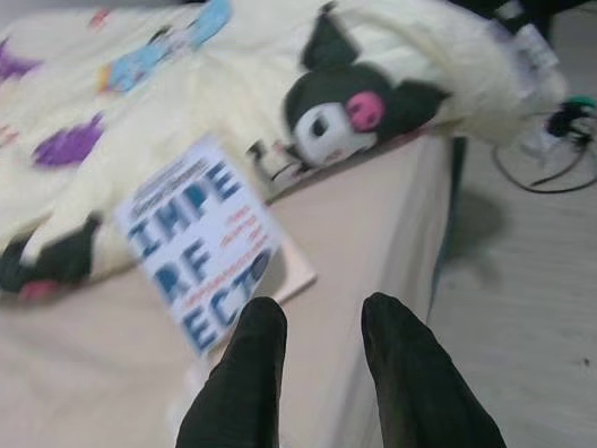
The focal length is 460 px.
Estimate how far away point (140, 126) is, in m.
0.56
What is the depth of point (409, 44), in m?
0.49
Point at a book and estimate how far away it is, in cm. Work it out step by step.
Pixel: (202, 241)
Endpoints: (152, 281), (263, 205)
Size in pixels = √((263 - 152)² + (281 - 205)²) = 135 px
Real size ≈ 14.5 cm
Depth = focal length · real size / size in pixels = 460 · 14.5 / 135 = 49.4 cm
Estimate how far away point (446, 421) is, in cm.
6.6
